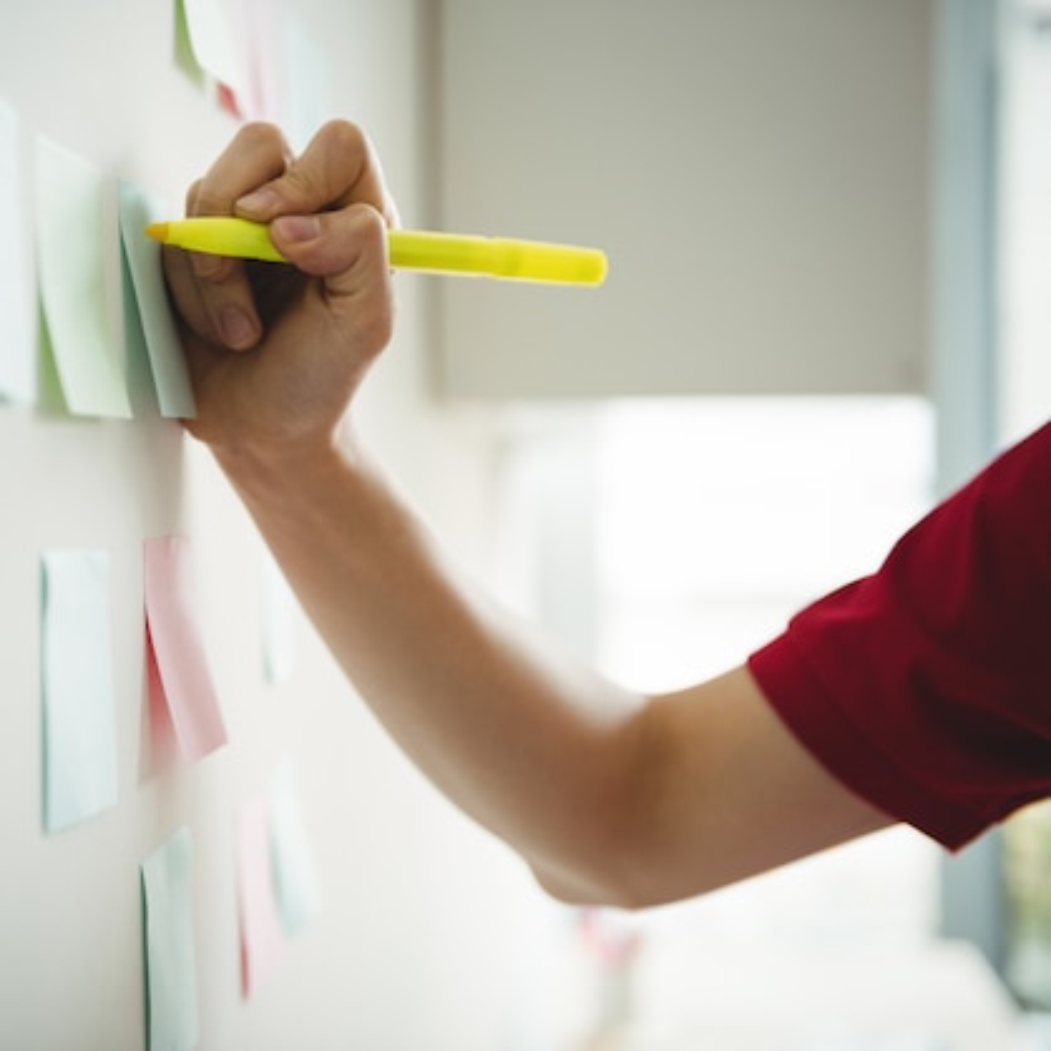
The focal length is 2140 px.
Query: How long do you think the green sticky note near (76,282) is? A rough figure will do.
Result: The estimate for the length of the green sticky note near (76,282) is 7 centimetres.
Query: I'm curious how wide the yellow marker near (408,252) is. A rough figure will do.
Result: The true width of the yellow marker near (408,252) is 1 centimetre.
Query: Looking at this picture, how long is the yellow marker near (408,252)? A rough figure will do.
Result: Measured end to end, the yellow marker near (408,252) is approximately 13 centimetres.
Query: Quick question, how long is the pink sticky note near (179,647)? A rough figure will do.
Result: The longest measurement of the pink sticky note near (179,647) is around 7 centimetres.
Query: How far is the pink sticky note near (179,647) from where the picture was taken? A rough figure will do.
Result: In this image, the depth of the pink sticky note near (179,647) is roughly 65 centimetres.
